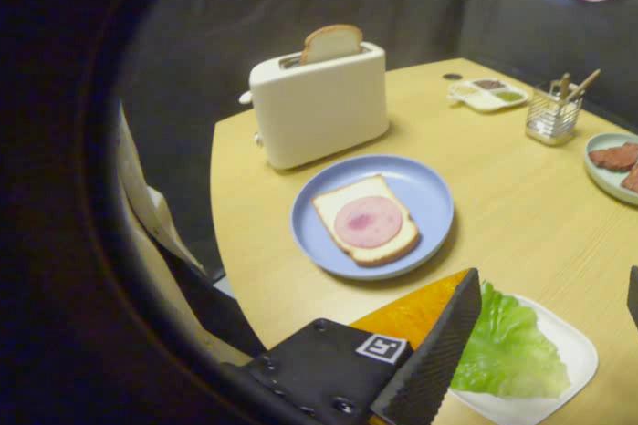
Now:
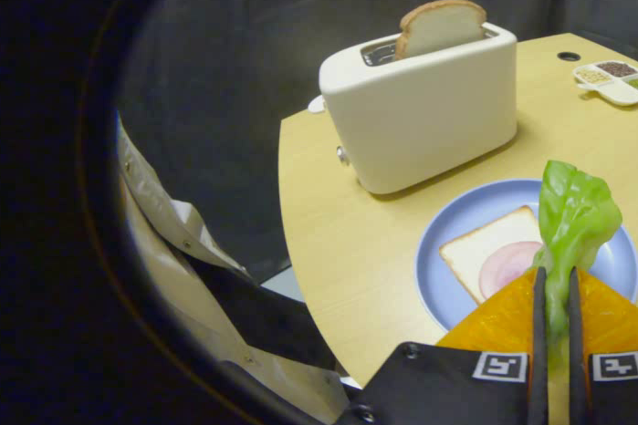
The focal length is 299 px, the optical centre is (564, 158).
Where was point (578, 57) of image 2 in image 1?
[460, 77]
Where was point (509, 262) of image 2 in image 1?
[359, 208]
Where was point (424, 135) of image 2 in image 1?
[315, 122]
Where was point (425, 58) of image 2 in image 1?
[318, 65]
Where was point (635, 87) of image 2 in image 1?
[499, 97]
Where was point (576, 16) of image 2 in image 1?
[469, 43]
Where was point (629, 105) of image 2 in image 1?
[489, 110]
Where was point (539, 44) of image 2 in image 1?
[431, 67]
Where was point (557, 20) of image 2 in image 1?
[453, 47]
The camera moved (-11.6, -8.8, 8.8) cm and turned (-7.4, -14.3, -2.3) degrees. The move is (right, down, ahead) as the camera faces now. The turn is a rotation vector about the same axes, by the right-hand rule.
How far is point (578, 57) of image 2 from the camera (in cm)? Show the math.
Match in image 1: (460, 77)
Lens distortion: too large to triangulate
Estimated depth: about 66.5 cm
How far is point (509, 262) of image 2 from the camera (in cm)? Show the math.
Match in image 1: (359, 208)
Lens distortion: too large to triangulate
Estimated depth: about 24.8 cm
